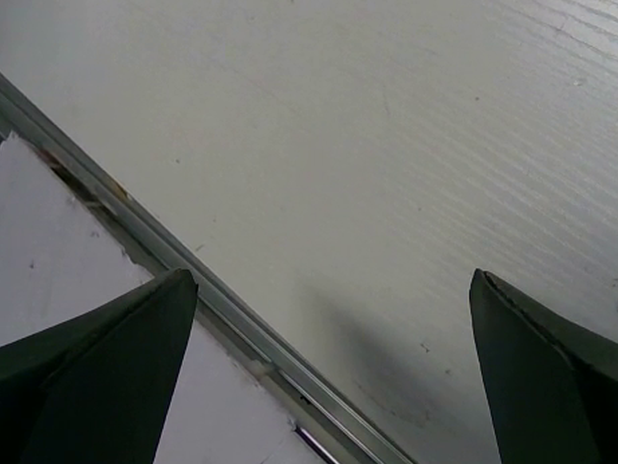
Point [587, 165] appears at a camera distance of 160 mm.
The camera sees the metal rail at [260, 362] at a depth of 254 mm.
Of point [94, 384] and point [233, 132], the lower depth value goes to point [94, 384].
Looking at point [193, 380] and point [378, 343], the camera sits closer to point [378, 343].
